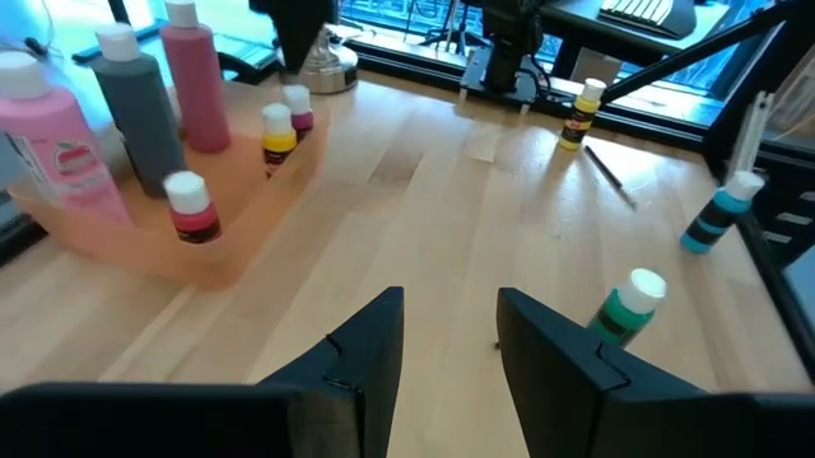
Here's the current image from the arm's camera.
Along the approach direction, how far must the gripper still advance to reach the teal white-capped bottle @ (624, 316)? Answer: Roughly 17.1 cm.
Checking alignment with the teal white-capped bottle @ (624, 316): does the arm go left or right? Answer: Looks like right.
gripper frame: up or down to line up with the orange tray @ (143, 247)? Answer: For pointing at the orange tray @ (143, 247), the required vertical shift in the gripper's own frame is down.
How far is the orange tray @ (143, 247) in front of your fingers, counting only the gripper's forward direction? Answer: Approximately 20.9 cm.
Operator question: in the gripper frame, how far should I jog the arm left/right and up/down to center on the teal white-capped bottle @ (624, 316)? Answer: Move the gripper 14.9 cm right and 10.8 cm down.
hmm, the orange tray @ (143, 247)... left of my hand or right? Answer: The orange tray @ (143, 247)? left.
